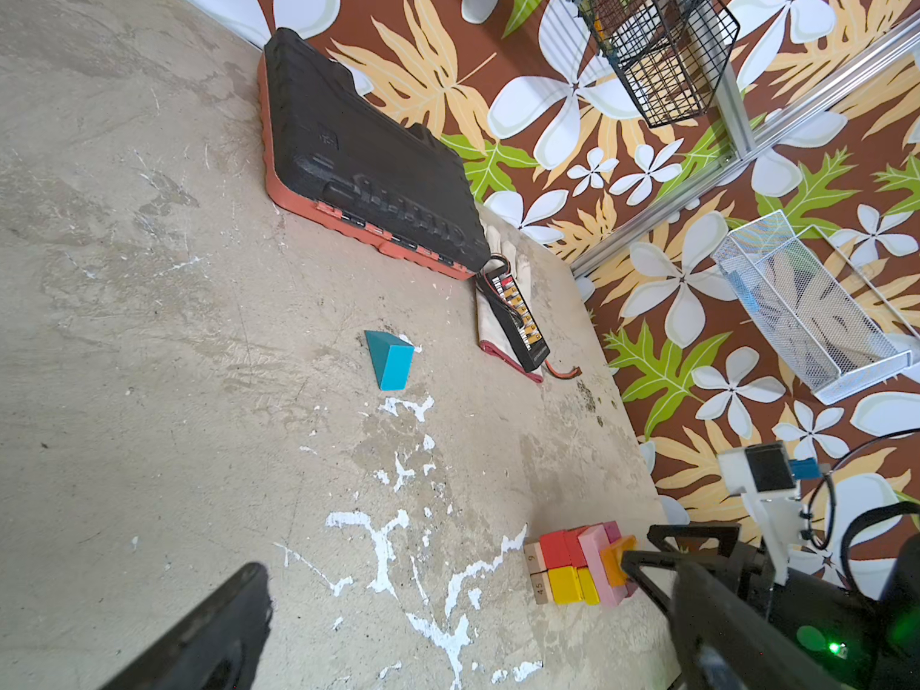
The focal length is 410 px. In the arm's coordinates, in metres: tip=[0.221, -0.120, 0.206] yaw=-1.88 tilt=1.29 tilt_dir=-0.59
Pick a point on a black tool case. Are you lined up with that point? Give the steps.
Black tool case: pixel (365, 176)
Going straight down, the gripper lands at: (185, 669)
Offset right in the picture: about -0.010 m (measured in the arm's xy plane; from this camera angle, the point appears right of the landing spot)
Offset up in the picture: about 0.354 m
Picture right, in the arm's axes = (cos(yaw), sin(yaw)) = (cos(-1.88), sin(-1.88)) = (-0.304, -0.953)
Picture up, in the arm's axes = (-sin(yaw), cos(yaw)) = (0.953, -0.304)
Move = offset right * picture right + offset up * picture up = -0.010 * (-0.304, -0.953) + 0.354 * (0.953, -0.304) = (0.340, -0.098) m
Goal = tip + move = (0.221, -0.120) + (0.340, -0.098) = (0.561, -0.218) m
Length of the move = sqrt(0.340^2 + (-0.098)^2) = 0.354 m
Lined up (within 0.02 m)? 0.354 >= 0.02, so no
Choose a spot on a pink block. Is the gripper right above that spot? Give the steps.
Pink block: pixel (591, 539)
Going straight down, the gripper lands at: (185, 669)
Offset right in the picture: about 0.282 m
Offset up in the picture: about 0.104 m
Picture right, in the arm's axes = (cos(yaw), sin(yaw)) = (cos(-1.88), sin(-1.88)) = (-0.304, -0.953)
Picture up, in the arm's axes = (-sin(yaw), cos(yaw)) = (0.953, -0.304)
Move = offset right * picture right + offset up * picture up = 0.282 * (-0.304, -0.953) + 0.104 * (0.953, -0.304) = (0.013, -0.300) m
Goal = tip + move = (0.221, -0.120) + (0.013, -0.300) = (0.234, -0.420) m
Length of the move = sqrt(0.013^2 + (-0.300)^2) = 0.300 m
Lined up (within 0.02 m)? 0.300 >= 0.02, so no
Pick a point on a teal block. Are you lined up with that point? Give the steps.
Teal block: pixel (390, 350)
Going straight down, the gripper lands at: (185, 669)
Offset right in the picture: about 0.067 m
Offset up in the picture: about 0.218 m
Picture right, in the arm's axes = (cos(yaw), sin(yaw)) = (cos(-1.88), sin(-1.88)) = (-0.304, -0.953)
Picture up, in the arm's axes = (-sin(yaw), cos(yaw)) = (0.953, -0.304)
Move = offset right * picture right + offset up * picture up = 0.067 * (-0.304, -0.953) + 0.218 * (0.953, -0.304) = (0.187, -0.130) m
Goal = tip + move = (0.221, -0.120) + (0.187, -0.130) = (0.408, -0.250) m
Length of the move = sqrt(0.187^2 + (-0.130)^2) = 0.228 m
Lined up (within 0.02 m)? 0.228 >= 0.02, so no
